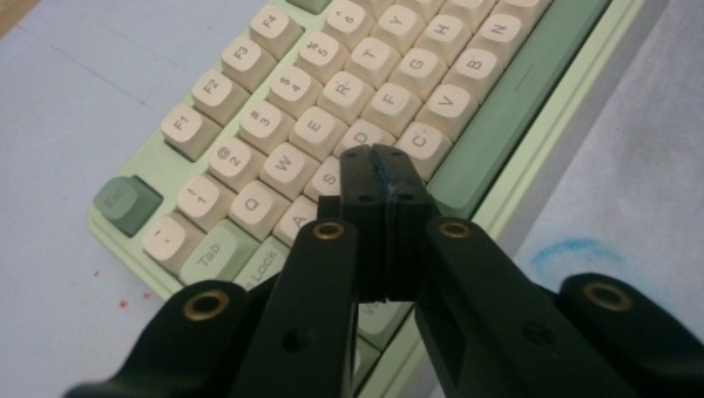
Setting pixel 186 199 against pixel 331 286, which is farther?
pixel 186 199

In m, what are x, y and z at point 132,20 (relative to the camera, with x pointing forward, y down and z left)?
(0.233, -0.119, 0.146)

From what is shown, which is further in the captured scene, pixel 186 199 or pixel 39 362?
pixel 39 362

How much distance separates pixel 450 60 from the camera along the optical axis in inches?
5.59

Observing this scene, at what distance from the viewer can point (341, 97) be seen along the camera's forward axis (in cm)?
14.0

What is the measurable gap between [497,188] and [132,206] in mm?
134

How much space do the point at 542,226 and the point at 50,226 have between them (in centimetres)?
23.7

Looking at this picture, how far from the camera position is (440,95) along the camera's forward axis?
13.3 cm

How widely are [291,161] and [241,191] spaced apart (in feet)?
0.070

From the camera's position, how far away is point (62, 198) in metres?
0.192

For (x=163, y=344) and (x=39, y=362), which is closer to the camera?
(x=163, y=344)

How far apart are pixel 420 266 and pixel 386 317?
34mm

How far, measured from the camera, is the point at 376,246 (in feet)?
0.278

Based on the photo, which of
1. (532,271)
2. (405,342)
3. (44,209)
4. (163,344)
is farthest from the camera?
(44,209)

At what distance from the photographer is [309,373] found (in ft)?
0.151

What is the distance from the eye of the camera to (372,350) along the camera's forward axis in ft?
0.368

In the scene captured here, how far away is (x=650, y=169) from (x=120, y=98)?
0.267m

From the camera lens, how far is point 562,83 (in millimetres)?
133

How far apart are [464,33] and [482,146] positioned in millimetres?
51

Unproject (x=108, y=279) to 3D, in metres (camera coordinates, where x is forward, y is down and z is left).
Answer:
(0.168, 0.037, 0.116)

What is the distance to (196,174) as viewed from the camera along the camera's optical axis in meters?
0.143

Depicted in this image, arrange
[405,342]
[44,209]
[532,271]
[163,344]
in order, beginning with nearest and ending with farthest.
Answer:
1. [163,344]
2. [405,342]
3. [532,271]
4. [44,209]

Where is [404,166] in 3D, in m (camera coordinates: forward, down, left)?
(0.098, -0.009, -0.014)
